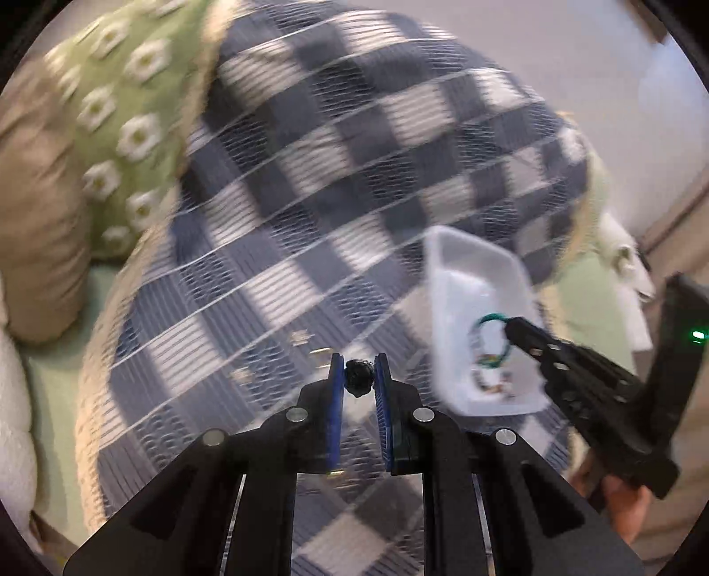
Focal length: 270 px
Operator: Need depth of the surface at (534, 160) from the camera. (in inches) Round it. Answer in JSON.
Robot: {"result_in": 13}
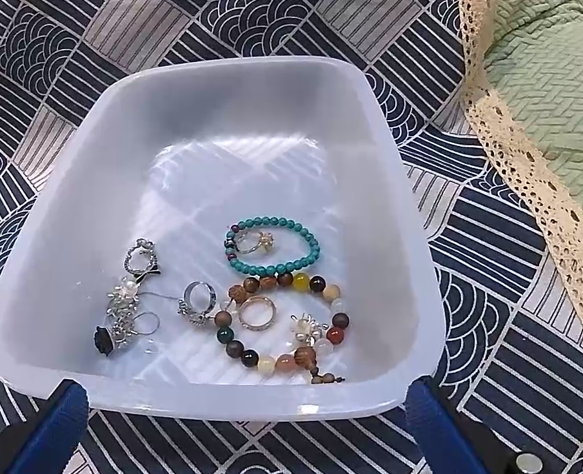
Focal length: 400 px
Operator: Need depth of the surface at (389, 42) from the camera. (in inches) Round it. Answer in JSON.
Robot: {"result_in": 13}
